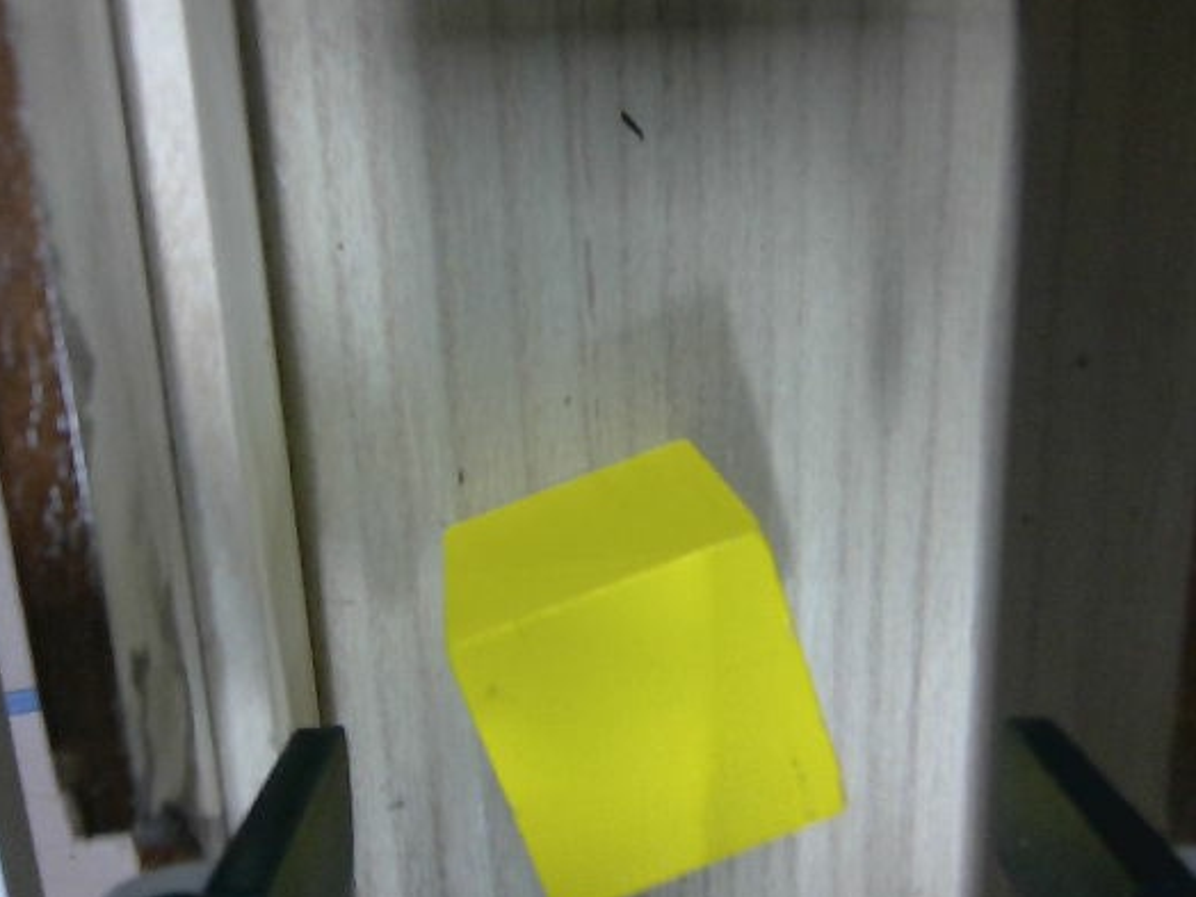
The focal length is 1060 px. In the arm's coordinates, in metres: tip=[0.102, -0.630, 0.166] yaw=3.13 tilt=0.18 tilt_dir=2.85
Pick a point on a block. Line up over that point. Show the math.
Block: pixel (635, 672)
Where the gripper would land: (665, 746)
Error right in the image ≈ -0.005 m
Error up in the image ≈ 0.014 m
Image right, in the arm's axes = (cos(yaw), sin(yaw)) = (cos(3.13), sin(3.13)) = (-1.000, 0.012)
Image up, in the arm's axes = (-sin(yaw), cos(yaw)) = (-0.012, -1.000)
Move = error right · image right + error up · image up = -0.005 · (-1.000, 0.012) + 0.014 · (-0.012, -1.000) = (0.005, -0.014) m
Goal = tip + move = (0.102, -0.630) + (0.005, -0.014) = (0.107, -0.644) m
Distance to move = √(0.005² + (-0.014)²) = 0.015 m
Lined up before the move (within 0.02 m)? 0.015 < 0.02, so yes
